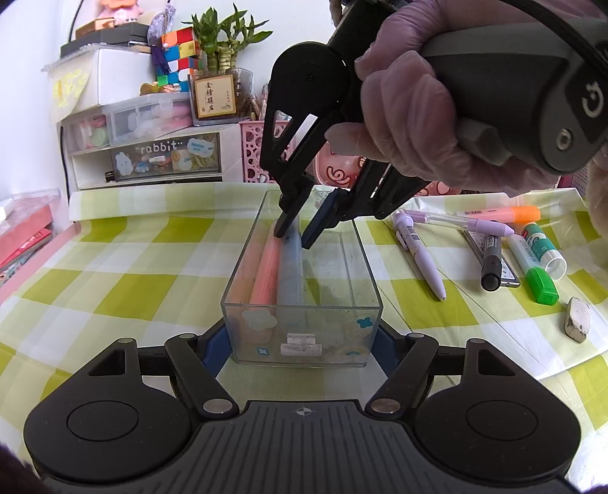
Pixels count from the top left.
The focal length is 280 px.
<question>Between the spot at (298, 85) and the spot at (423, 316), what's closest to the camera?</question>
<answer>the spot at (298, 85)</answer>
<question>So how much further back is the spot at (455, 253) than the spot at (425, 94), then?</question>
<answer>roughly 183 millimetres</answer>
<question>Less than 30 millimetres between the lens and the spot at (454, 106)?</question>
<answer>no</answer>
